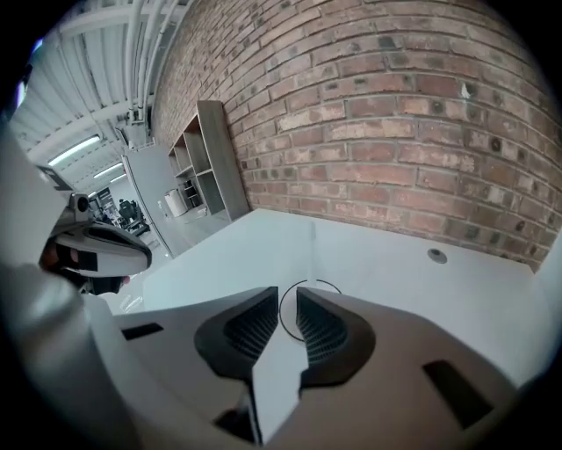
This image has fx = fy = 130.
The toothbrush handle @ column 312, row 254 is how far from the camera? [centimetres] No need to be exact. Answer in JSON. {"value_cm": 34}
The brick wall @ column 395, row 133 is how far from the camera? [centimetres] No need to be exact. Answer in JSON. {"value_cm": 22}
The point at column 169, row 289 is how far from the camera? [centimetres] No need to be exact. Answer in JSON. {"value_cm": 29}
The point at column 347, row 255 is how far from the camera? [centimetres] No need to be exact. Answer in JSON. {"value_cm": 31}
